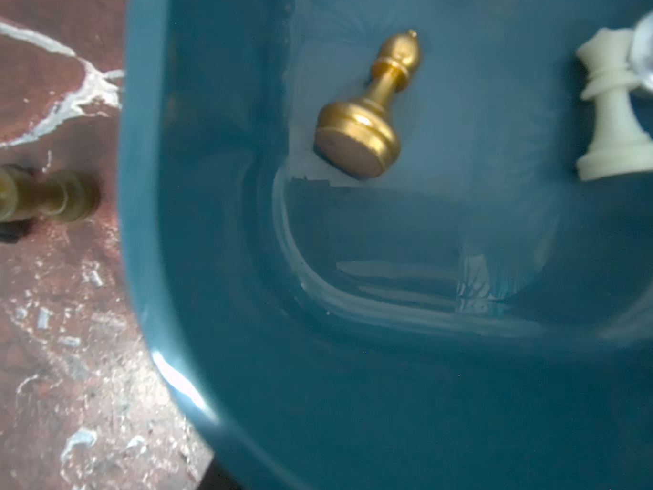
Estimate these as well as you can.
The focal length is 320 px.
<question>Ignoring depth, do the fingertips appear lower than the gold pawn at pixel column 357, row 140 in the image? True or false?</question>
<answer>True.</answer>
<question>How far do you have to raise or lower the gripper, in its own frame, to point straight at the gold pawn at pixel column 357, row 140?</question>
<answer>Up 67 millimetres.</answer>
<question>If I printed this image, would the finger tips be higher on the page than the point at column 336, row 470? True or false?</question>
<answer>True.</answer>
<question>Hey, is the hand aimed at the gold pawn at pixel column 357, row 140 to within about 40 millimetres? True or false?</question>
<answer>False.</answer>
